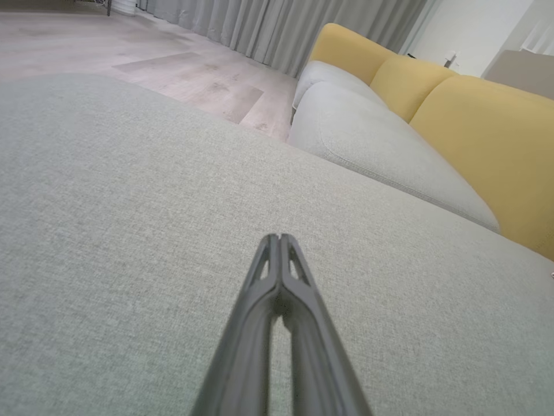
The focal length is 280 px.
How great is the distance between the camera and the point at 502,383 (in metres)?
0.20

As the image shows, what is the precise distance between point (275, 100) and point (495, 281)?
6.926ft

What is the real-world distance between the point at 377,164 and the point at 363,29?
3.20 meters

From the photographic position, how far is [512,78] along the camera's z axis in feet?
4.59

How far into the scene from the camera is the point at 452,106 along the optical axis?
49.34 inches

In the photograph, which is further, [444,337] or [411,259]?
[411,259]

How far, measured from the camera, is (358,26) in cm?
314.1

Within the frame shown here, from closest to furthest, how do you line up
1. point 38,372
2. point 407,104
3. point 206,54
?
point 38,372 < point 407,104 < point 206,54

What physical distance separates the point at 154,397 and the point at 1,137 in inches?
9.36

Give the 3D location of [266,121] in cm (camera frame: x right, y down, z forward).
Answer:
(-6.1, -52.8, 173.8)

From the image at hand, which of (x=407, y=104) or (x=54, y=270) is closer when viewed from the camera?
(x=54, y=270)

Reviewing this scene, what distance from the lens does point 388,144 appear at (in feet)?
2.51

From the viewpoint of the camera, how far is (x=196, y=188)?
248mm

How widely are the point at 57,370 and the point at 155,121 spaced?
278mm

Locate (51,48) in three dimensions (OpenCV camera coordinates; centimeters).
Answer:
(-111.2, -79.0, 137.0)

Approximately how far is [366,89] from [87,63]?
1.67m

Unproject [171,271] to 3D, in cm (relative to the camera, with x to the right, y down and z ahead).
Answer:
(-6.7, 4.0, 17.7)

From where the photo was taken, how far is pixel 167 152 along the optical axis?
10.97 inches

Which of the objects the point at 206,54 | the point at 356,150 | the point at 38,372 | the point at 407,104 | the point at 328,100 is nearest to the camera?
the point at 38,372

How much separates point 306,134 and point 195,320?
74.1 centimetres

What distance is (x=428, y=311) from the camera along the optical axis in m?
0.23

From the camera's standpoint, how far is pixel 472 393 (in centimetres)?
18.9
